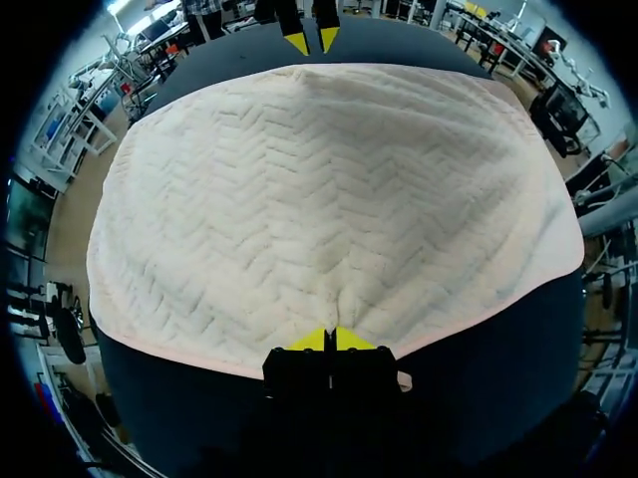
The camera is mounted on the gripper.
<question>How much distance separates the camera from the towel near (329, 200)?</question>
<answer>about 6 in</answer>
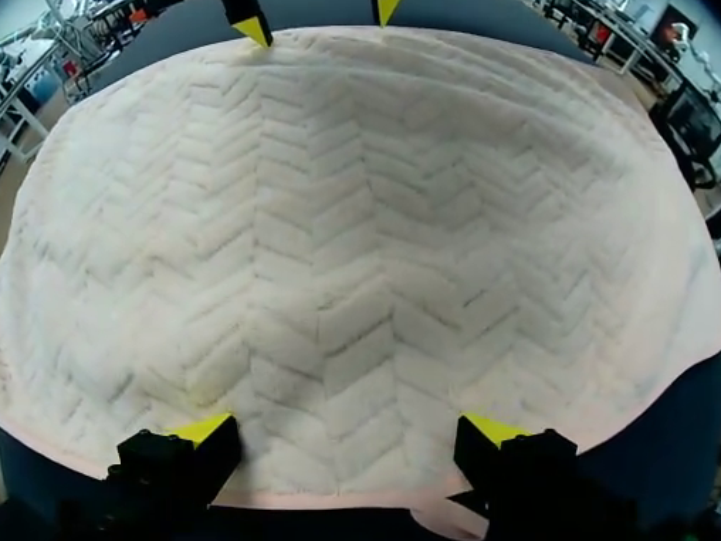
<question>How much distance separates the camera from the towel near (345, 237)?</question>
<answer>about 5 in</answer>
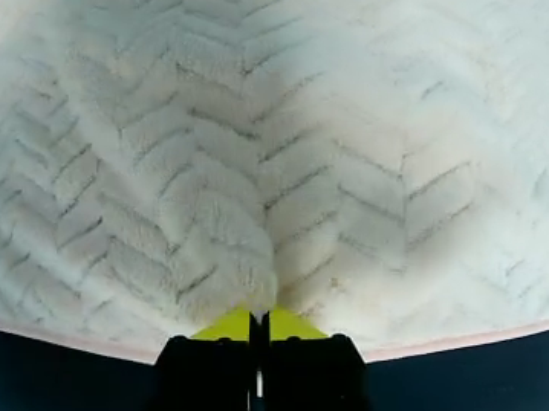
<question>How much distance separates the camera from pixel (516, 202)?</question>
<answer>about 4 in</answer>
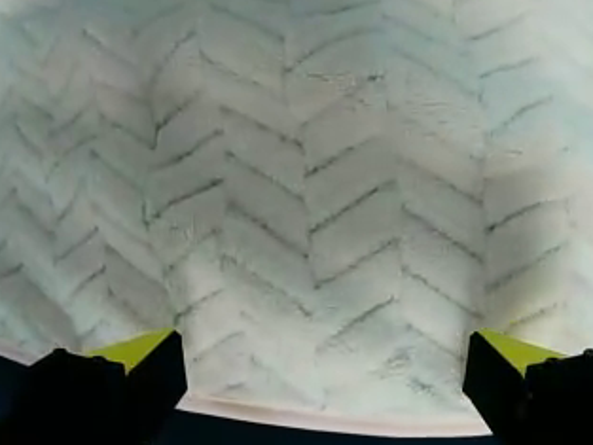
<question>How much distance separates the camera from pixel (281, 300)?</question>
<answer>about 5 in</answer>
